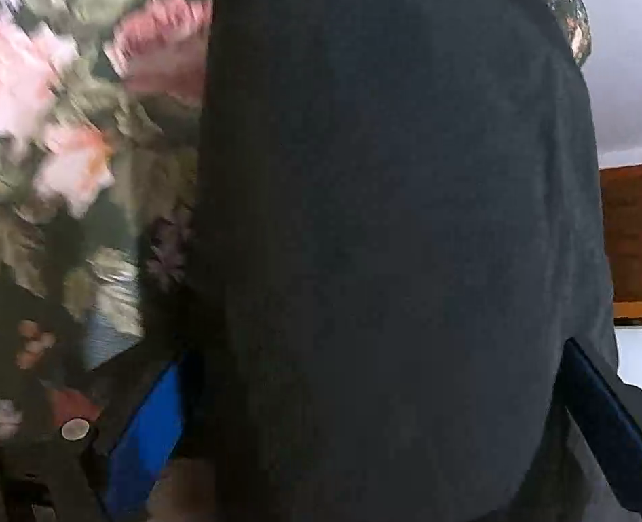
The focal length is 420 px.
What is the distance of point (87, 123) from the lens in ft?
0.424

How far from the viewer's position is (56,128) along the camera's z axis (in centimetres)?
12.4

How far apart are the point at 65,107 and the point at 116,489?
127 millimetres

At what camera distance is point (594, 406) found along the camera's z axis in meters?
0.084

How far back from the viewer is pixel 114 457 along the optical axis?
0.237 ft

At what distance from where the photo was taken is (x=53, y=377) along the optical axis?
106 millimetres

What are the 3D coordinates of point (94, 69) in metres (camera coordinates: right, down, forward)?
(-0.091, -0.070, 0.133)

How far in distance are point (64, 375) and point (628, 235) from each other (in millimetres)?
2193

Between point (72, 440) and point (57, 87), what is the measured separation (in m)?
0.124

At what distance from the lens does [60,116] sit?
4.92 inches

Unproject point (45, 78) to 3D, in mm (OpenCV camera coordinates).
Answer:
(-110, -66, 124)

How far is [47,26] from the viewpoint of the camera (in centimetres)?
12.2

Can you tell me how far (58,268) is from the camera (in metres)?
0.117

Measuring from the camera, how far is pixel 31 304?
0.110m

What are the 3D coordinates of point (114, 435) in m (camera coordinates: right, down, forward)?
(-0.045, 0.038, 0.077)
